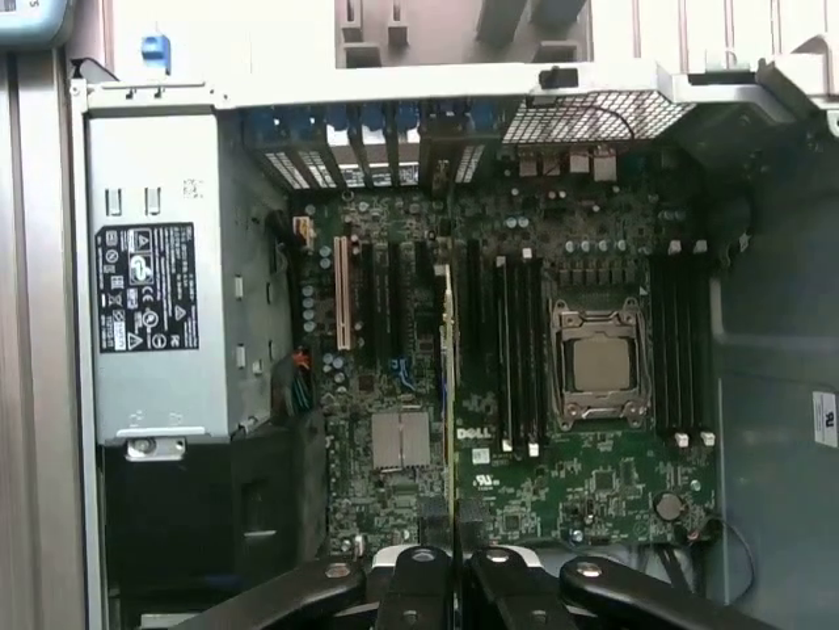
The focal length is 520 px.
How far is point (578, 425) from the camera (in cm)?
40.9
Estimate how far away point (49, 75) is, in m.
0.419
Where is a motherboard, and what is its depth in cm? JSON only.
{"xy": [500, 335], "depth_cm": 40.3}
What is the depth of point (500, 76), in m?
0.258
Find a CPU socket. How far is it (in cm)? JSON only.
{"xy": [598, 344], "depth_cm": 40.2}
